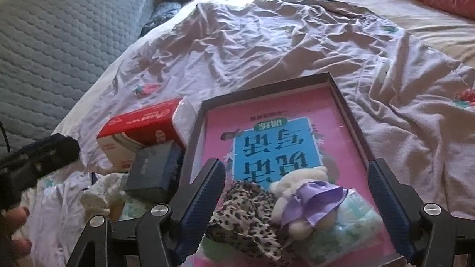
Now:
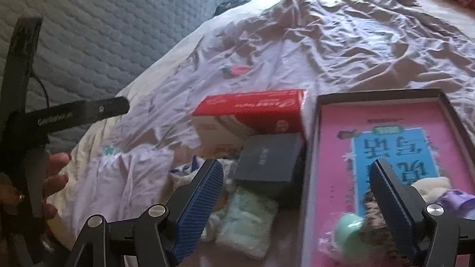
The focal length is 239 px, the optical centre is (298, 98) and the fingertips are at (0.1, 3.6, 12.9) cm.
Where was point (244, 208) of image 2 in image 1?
[133, 214]
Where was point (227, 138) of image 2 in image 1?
[127, 154]
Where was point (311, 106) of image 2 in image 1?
[190, 113]
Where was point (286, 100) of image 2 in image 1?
[163, 111]
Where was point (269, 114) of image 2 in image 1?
[150, 127]
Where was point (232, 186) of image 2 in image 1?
[125, 197]
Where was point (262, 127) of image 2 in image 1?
[148, 140]
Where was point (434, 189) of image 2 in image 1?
[300, 181]
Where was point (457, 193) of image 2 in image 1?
[317, 185]
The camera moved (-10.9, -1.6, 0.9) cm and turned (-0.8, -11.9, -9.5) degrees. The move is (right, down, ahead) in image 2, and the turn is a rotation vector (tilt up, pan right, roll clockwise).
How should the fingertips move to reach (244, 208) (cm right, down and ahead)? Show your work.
Same point in image 1: (133, 214)
Lens distortion: too large to triangulate
Depth: about 23.8 cm
Right of the camera: about -5.9 cm
Down from the camera: about 12.0 cm
Offset = (right, down, depth) - fingertips = (-5.9, 12.0, 23.8) - (0.1, 3.6, 12.9) = (-6.0, 8.4, 10.9) cm
If I closed now, would that point be between the fingertips? no
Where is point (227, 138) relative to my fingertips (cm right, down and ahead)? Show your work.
Same point in image 1: (127, 154)
Lens distortion: too large to triangulate
Depth: about 33.5 cm
Right of the camera: about -10.4 cm
Down from the camera: about 5.8 cm
Offset = (right, down, depth) - fingertips = (-10.4, 5.8, 33.5) - (0.1, 3.6, 12.9) = (-10.5, 2.2, 20.6) cm
If I closed now, would that point be between the fingertips? no
